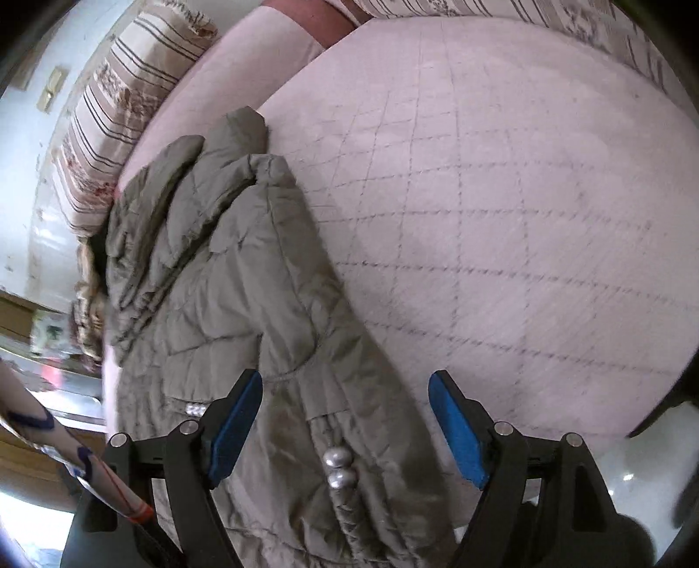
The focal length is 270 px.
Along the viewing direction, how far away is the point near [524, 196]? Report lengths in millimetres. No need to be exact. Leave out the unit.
95

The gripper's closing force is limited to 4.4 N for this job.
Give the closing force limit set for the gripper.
4.4 N

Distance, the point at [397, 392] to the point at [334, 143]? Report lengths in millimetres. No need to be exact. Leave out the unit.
201

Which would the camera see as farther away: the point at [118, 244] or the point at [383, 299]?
point at [118, 244]

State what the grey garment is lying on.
The grey garment is on a pale pink quilted cover.

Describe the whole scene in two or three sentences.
A crumpled grey garment with shiny round metal snaps lies on a pale pink quilted surface that looks like a bed. Striped fabric items are along the far side, and there is some blurry clutter at the left. Two black gripper fingers with blue pads reach in from the bottom of the view.

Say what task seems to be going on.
The gripper seems to be about to handle the grey garment, perhaps to fold or pick it up.

